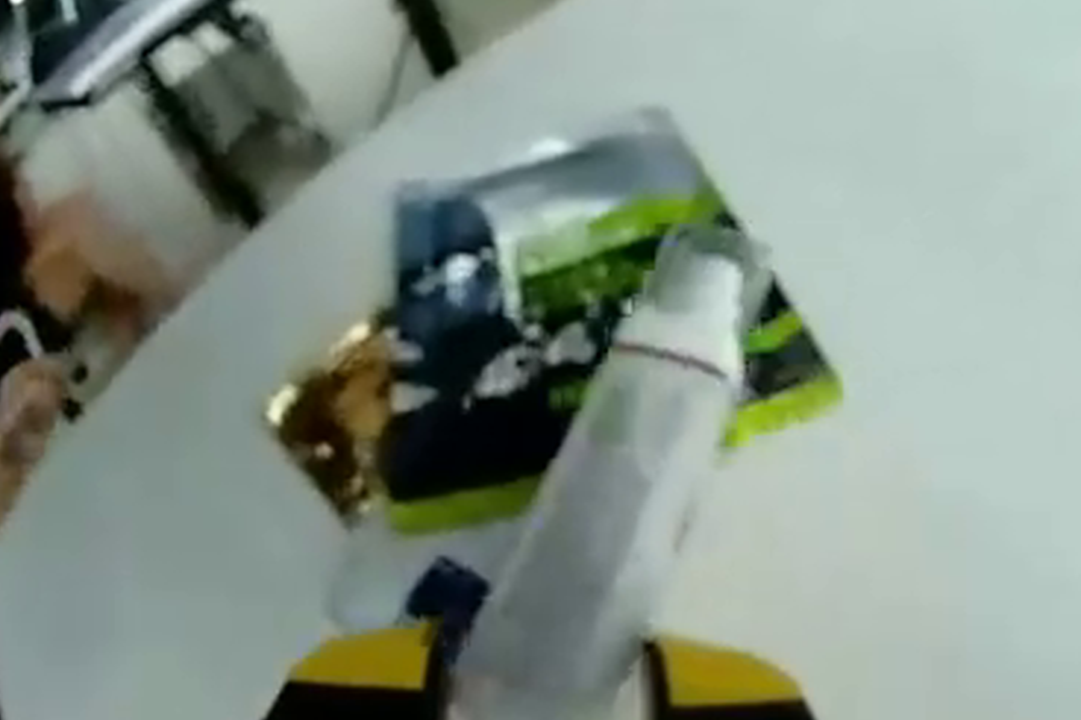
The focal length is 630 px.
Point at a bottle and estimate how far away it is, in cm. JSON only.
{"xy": [562, 627], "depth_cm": 10.3}
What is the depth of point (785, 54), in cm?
26.1
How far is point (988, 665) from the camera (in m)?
0.094
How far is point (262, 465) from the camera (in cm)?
18.9
